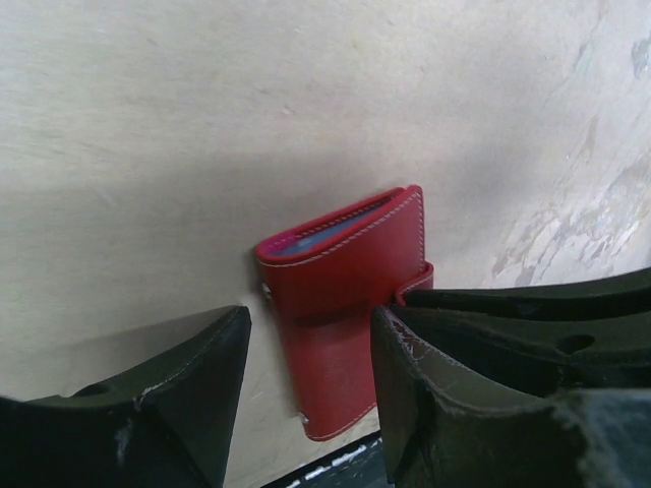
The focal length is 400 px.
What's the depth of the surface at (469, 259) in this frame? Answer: 234 millimeters
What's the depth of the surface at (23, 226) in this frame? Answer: 100 millimeters
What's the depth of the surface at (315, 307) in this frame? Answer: 146 millimeters
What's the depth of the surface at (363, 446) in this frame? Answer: 243 millimeters
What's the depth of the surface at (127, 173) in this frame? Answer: 109 millimeters
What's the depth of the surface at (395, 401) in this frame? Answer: 96 millimeters
